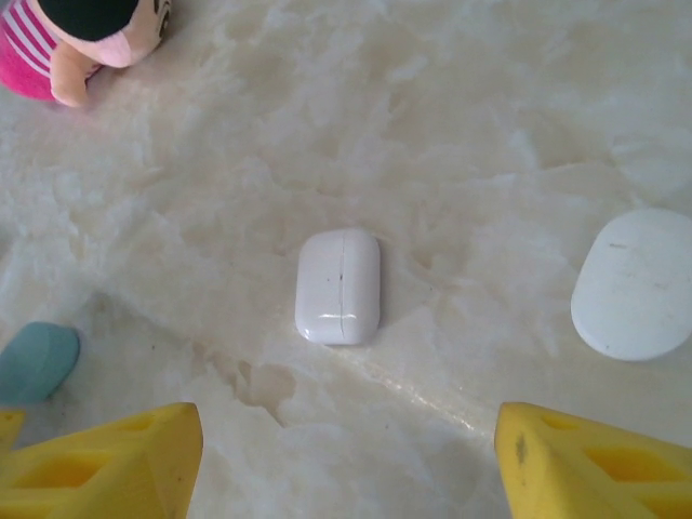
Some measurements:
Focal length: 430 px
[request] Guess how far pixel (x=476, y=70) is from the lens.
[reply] ~24.1 cm
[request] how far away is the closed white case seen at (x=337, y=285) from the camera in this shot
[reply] ~20.9 cm
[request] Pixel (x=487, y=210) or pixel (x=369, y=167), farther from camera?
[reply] pixel (x=369, y=167)
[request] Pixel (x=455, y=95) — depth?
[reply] ~24.1 cm
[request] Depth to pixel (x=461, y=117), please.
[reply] ~23.5 cm
